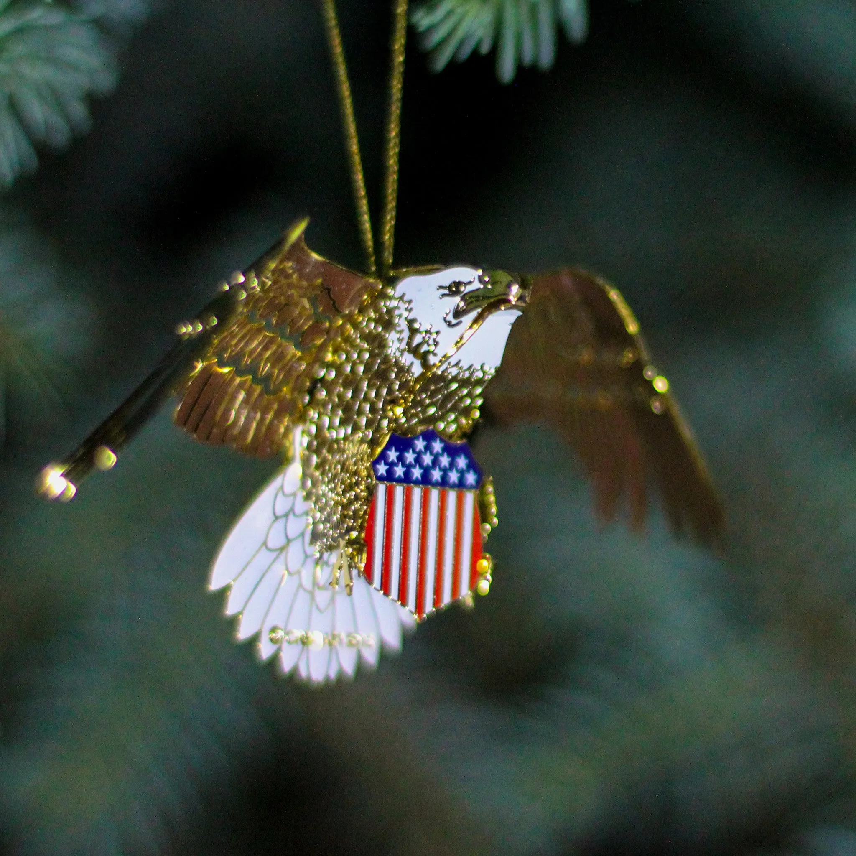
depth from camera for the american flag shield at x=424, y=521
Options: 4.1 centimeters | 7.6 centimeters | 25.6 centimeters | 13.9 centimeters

13.9 centimeters

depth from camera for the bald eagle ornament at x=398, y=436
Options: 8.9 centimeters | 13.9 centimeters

13.9 centimeters

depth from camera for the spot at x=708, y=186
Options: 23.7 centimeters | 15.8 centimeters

15.8 centimeters

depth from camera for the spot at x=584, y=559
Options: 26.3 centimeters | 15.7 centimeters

15.7 centimeters

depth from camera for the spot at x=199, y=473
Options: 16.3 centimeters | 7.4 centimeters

16.3 centimeters

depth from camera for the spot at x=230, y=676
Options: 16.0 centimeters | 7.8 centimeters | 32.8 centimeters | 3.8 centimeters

16.0 centimeters

